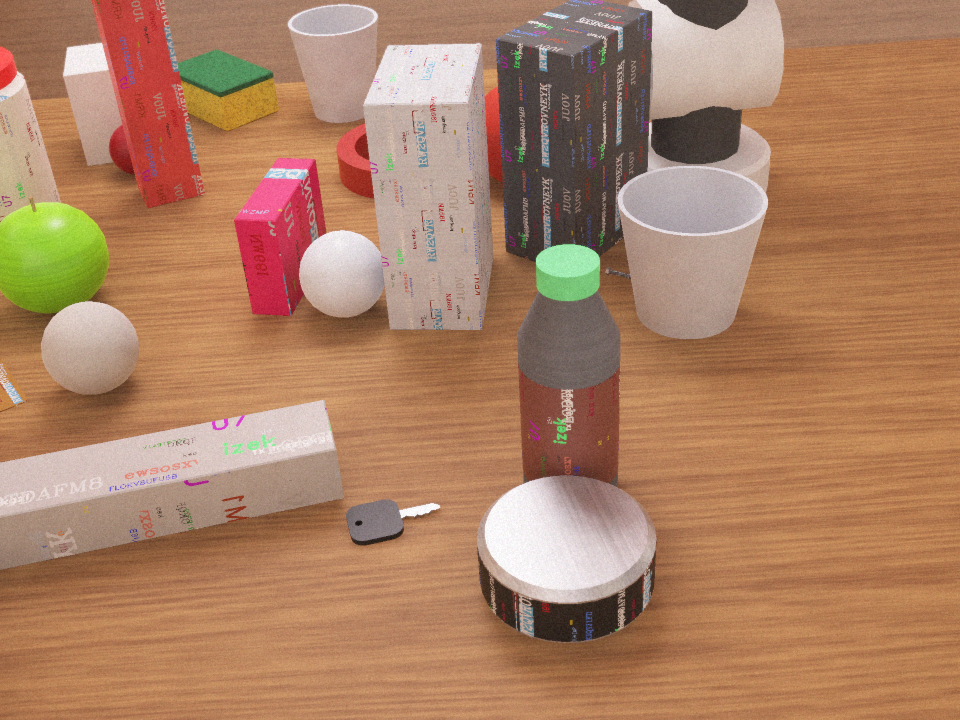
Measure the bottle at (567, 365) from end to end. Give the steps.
Physical span: about 11.9 cm
Opposite edges: (566, 475), (570, 244)
Span in pixels = sqrt((570 - 566)^2 + (475 - 244)^2) = 231 px
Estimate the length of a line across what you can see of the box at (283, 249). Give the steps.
Physical span: about 10.1 cm
Opposite edges: (271, 167), (293, 312)
Span in pixels = sqrt((293 - 271)^2 + (312 - 167)^2) = 147 px
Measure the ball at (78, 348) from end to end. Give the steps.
Physical span: about 5.5 cm
Opposite edges: (41, 348), (138, 348)
Span in pixels = 138 - 41 = 97 px
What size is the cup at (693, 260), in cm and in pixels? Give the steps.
Physical span: about 11.2 cm
Opposite edges: (693, 166), (693, 338)
Span in pixels = 338 - 166 = 172 px
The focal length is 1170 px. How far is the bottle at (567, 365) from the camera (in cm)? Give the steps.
Depth = focal length * physical span / span in pixels = 1170 * 11.9 / 231 = 60.3 cm
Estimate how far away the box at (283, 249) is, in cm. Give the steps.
Depth = focal length * physical span / span in pixels = 1170 * 10.1 / 147 = 80.4 cm
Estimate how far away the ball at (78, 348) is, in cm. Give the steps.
Depth = focal length * physical span / span in pixels = 1170 * 5.5 / 97 = 66.3 cm
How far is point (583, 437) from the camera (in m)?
0.579
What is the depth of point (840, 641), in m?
0.534
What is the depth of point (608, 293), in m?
0.783
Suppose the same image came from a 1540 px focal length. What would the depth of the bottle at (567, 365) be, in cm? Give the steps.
Depth = focal length * physical span / span in pixels = 1540 * 11.9 / 231 = 79.3 cm
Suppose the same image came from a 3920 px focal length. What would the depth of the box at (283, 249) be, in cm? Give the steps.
Depth = focal length * physical span / span in pixels = 3920 * 10.1 / 147 = 269.3 cm
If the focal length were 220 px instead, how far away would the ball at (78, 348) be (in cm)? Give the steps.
Depth = focal length * physical span / span in pixels = 220 * 5.5 / 97 = 12.5 cm
